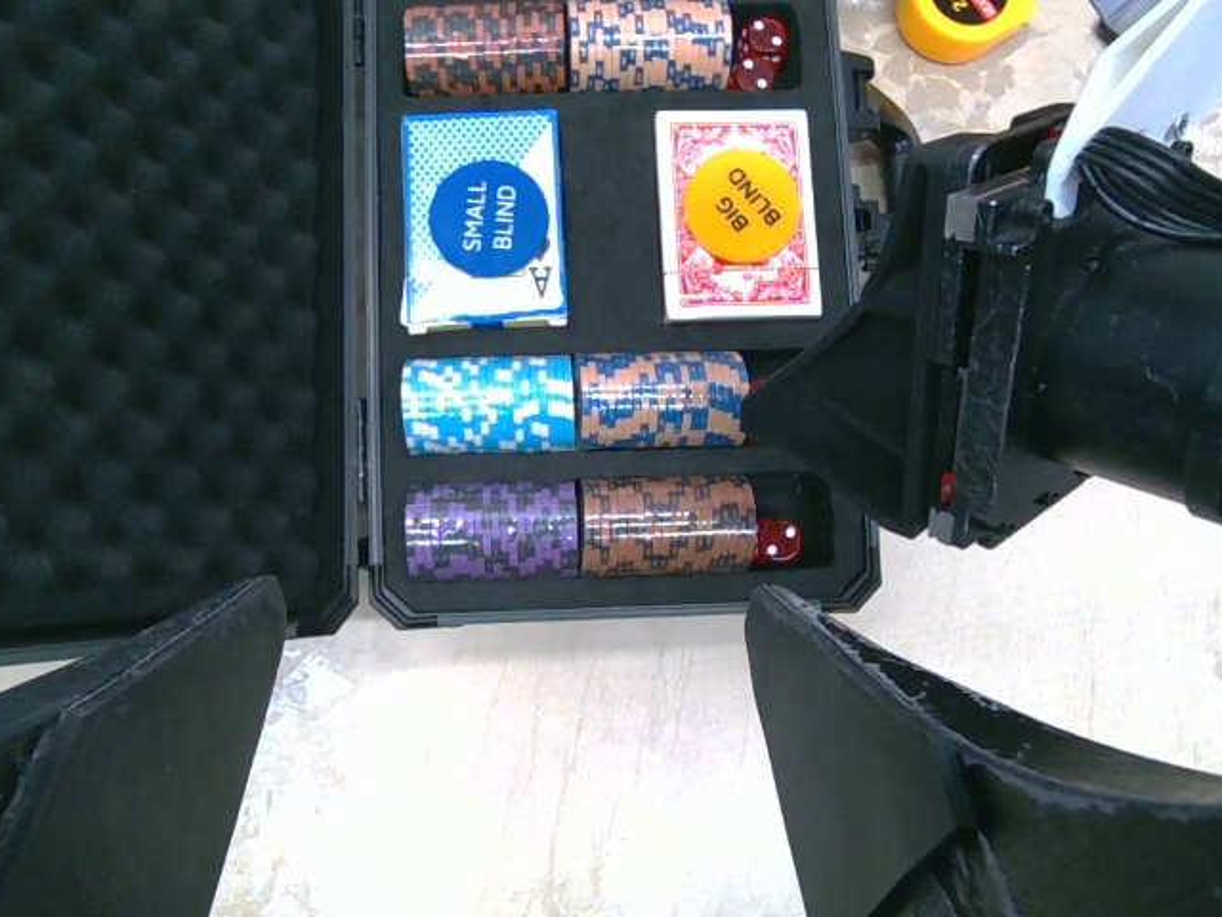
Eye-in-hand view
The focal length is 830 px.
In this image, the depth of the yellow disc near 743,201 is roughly 34.1 cm.
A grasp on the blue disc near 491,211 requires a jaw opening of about 4.7 cm.
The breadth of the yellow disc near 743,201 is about 4.8 cm.
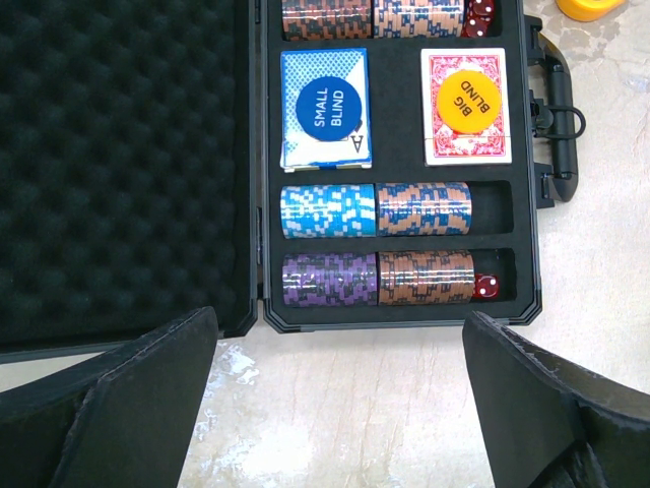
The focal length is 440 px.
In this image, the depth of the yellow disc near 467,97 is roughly 32.9 cm.
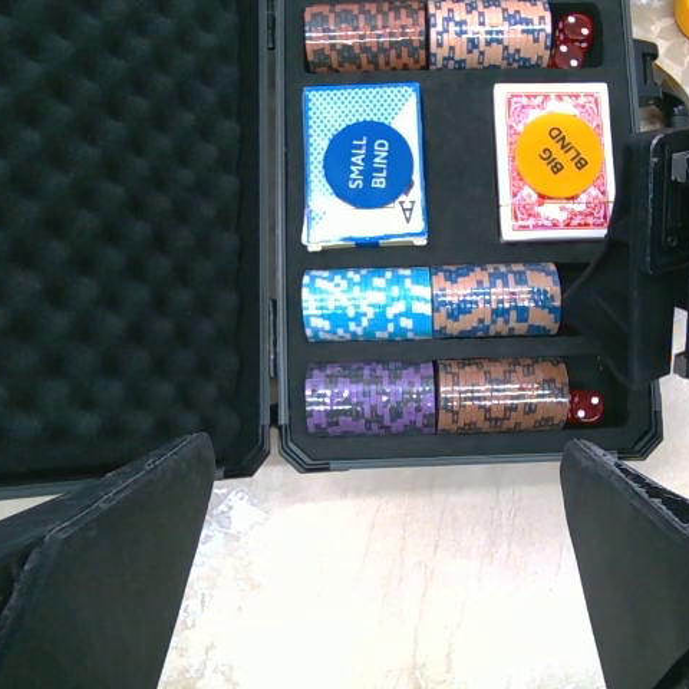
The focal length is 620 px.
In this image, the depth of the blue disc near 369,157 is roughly 33.5 cm.
